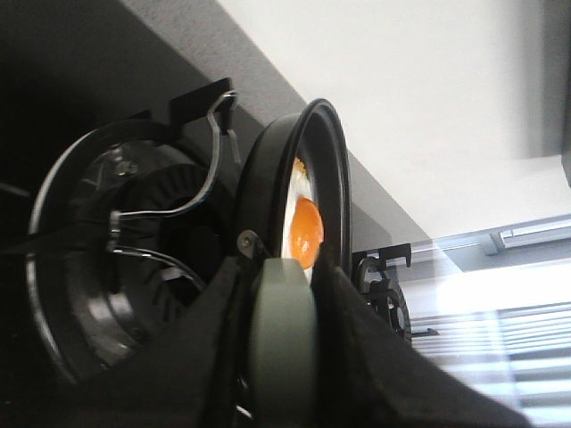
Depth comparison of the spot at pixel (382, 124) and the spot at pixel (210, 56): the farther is the spot at pixel (382, 124).
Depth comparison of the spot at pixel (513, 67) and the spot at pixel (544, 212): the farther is the spot at pixel (544, 212).
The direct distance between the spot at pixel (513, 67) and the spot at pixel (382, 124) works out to 185 millimetres.
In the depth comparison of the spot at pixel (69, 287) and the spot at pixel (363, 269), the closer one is the spot at pixel (69, 287).
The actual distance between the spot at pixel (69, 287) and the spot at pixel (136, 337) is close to 46 millimetres.
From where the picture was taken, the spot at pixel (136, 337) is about 236 millimetres away.
